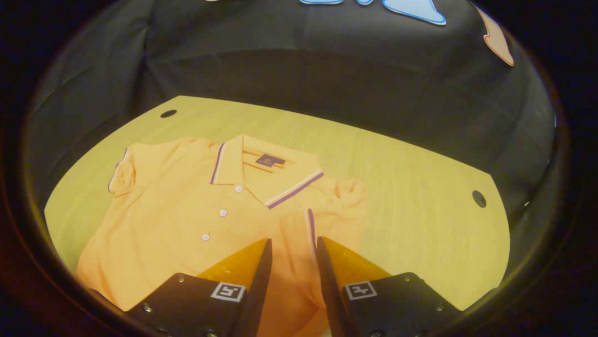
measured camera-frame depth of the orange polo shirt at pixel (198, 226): 18 cm
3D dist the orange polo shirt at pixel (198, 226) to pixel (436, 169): 44 cm
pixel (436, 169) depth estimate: 30 cm
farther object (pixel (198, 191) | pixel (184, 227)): Pixel (198, 191)
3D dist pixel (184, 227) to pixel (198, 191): 6 cm
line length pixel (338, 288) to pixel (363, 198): 18 cm
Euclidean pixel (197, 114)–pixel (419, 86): 56 cm
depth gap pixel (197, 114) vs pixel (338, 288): 33 cm
